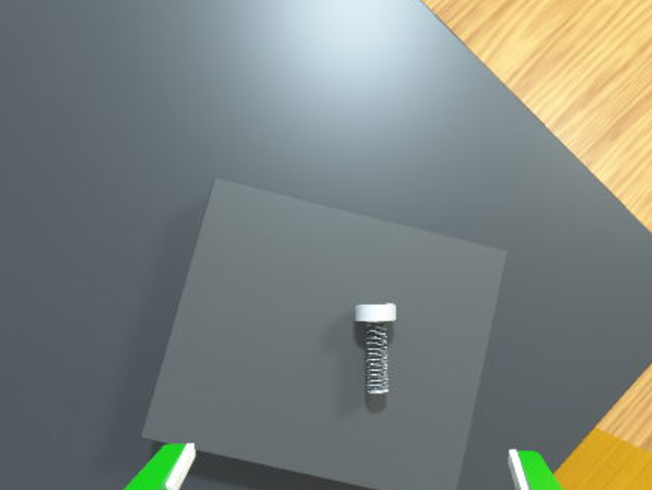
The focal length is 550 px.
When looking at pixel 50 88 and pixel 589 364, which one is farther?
pixel 50 88

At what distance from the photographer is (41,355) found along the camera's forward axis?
1.132ft

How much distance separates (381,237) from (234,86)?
0.458 feet

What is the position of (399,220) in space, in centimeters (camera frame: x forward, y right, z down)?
(35.0, 4.8, -1.6)

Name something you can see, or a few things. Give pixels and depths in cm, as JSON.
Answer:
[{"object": "bolt", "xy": [375, 343], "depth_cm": 29.9}, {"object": "box", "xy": [306, 347], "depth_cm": 31.5}]

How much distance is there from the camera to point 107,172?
357 millimetres

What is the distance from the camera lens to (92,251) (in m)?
0.352

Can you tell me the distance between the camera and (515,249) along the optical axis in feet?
1.136

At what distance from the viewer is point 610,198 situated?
1.145ft

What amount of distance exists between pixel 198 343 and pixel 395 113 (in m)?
0.188

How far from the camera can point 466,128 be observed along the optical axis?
0.356 m

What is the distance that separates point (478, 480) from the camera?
33.0cm

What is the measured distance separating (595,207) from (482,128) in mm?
92

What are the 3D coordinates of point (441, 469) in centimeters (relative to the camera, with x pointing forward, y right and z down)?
(30.5, 6.6, 12.8)

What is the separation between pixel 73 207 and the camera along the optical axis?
0.355 meters

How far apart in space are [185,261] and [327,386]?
0.118 meters
